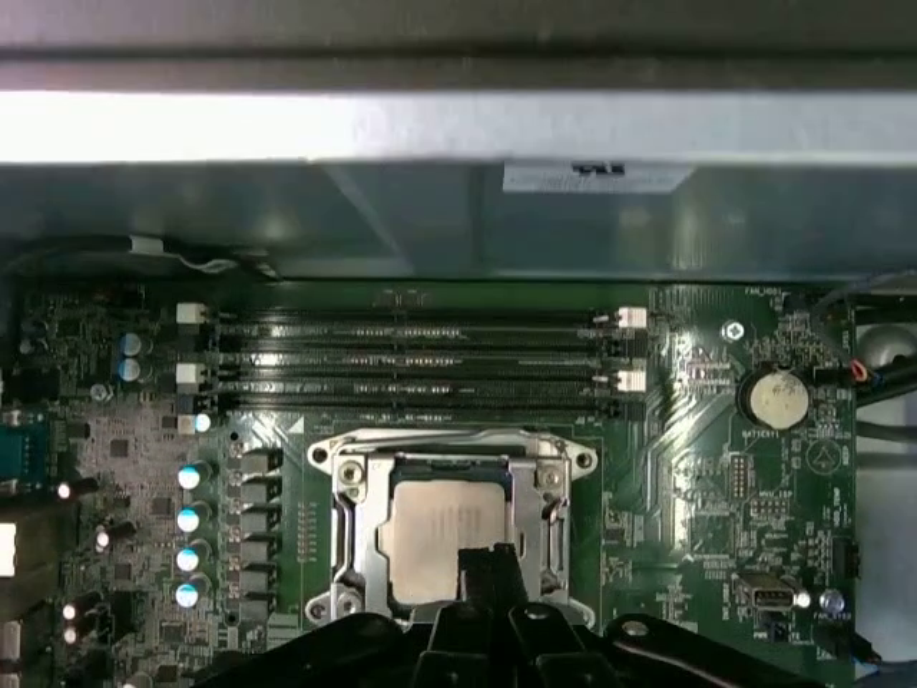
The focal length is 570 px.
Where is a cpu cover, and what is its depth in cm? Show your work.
Location: (360, 536)
Opposite edges: (332, 526), (571, 528)
Span in the image = √((571 − 332)² + (528 − 526)²) = 239 px
Actual span ≈ 8.3 cm
Distance from the camera = focal length × actual span ÷ span in the image = 570 × 8.3 ÷ 239 = 19.8 cm
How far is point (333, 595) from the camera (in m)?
0.198
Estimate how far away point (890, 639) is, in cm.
21.1
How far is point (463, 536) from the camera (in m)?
0.192
